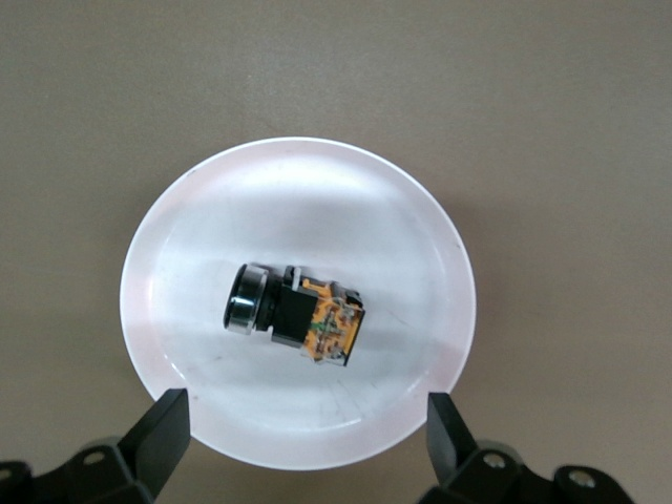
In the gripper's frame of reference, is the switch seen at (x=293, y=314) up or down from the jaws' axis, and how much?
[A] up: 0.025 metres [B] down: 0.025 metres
[A]

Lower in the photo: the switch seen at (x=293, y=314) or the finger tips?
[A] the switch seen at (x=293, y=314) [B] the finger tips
[B]

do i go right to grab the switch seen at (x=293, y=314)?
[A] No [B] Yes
[A]

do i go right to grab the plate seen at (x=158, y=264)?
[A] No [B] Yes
[A]

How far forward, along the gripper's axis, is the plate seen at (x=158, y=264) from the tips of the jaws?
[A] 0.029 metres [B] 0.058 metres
[B]

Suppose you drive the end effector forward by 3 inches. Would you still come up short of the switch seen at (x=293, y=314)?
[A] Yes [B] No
[B]

